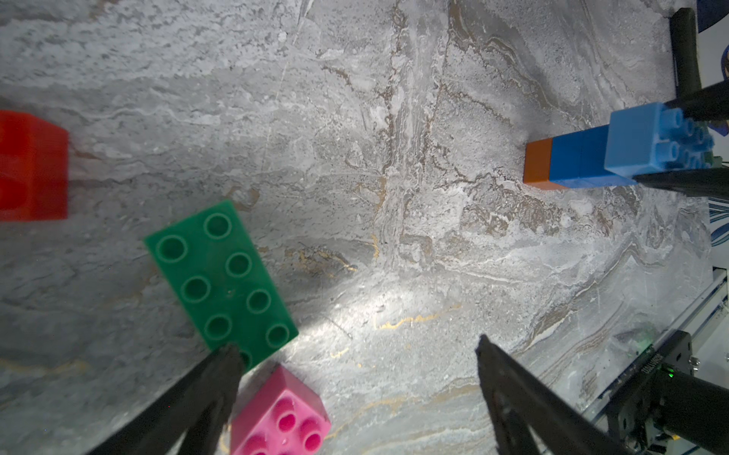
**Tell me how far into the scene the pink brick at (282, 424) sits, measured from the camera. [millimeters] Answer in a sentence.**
Along the camera's viewing axis, the pink brick at (282, 424) is 112 mm out.

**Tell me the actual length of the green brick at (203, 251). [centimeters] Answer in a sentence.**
In the real world, the longest dimension of the green brick at (203, 251) is about 6.1 cm.

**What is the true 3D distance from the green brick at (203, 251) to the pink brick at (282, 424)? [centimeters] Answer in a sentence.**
The vector from the green brick at (203, 251) to the pink brick at (282, 424) has a length of 7.8 cm.

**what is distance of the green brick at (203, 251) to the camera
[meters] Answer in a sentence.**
Along the camera's viewing axis, the green brick at (203, 251) is 0.096 m out.

